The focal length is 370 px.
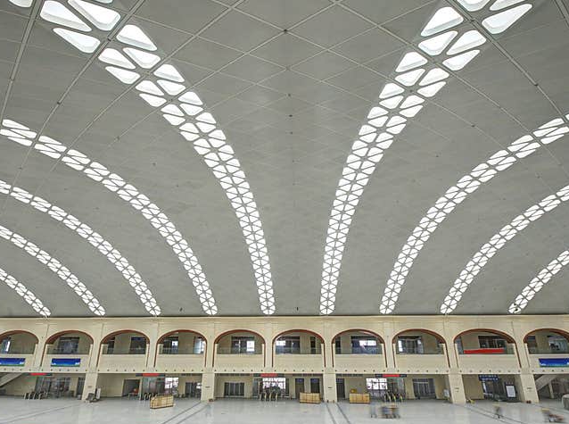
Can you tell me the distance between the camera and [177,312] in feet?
162

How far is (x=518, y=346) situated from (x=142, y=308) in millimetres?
49460

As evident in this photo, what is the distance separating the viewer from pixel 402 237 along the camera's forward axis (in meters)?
33.0

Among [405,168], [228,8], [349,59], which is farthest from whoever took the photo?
[405,168]

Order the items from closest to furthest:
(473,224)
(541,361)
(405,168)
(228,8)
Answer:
1. (228,8)
2. (405,168)
3. (473,224)
4. (541,361)

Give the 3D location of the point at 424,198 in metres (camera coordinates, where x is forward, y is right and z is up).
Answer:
(27.38, 10.40, 0.93)

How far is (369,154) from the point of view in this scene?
74.2ft

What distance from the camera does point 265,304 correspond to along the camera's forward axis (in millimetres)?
46592

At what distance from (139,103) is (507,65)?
1640cm

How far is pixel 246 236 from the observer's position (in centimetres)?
3353

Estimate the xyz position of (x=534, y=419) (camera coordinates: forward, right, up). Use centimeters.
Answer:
(3040, 2139, -1778)

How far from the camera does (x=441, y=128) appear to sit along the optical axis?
65.9 ft

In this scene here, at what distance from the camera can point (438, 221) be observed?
3126 centimetres

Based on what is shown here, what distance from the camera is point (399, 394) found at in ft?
161

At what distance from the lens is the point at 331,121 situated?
765 inches

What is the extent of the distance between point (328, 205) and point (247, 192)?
6298 mm

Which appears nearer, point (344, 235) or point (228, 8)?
point (228, 8)

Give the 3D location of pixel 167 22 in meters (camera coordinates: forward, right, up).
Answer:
(13.29, -4.07, 6.53)

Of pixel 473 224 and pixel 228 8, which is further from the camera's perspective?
pixel 473 224

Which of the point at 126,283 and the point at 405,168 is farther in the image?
the point at 126,283

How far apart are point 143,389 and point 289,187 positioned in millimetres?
42309

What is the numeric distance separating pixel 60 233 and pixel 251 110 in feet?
85.0

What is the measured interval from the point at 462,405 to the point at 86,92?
4840 centimetres
